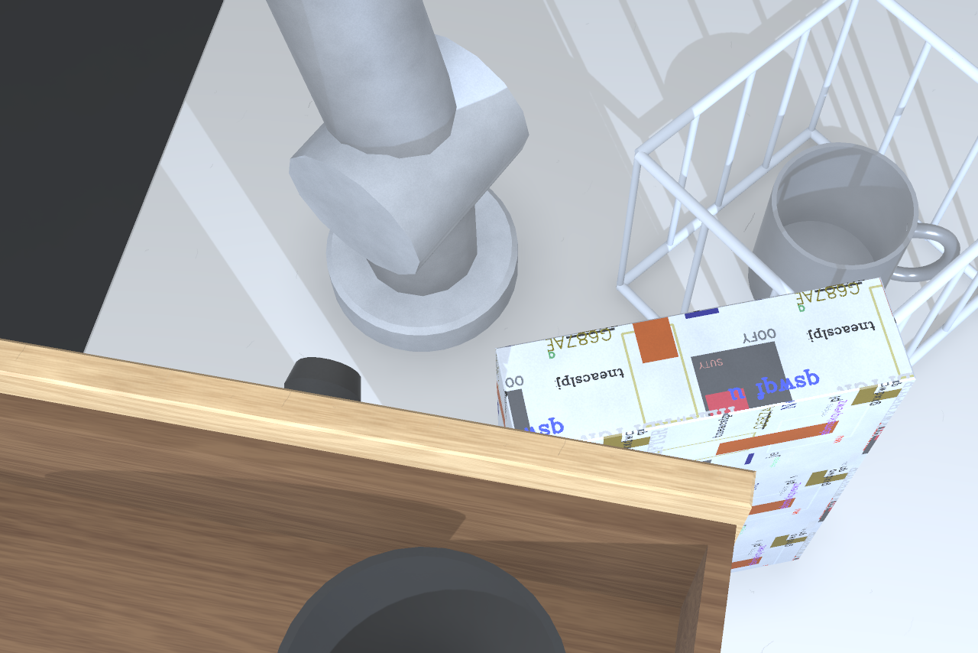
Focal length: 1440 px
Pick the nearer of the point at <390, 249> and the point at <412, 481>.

point at <412, 481>

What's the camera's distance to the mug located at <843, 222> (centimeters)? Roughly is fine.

100

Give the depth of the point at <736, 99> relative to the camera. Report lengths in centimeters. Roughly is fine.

105

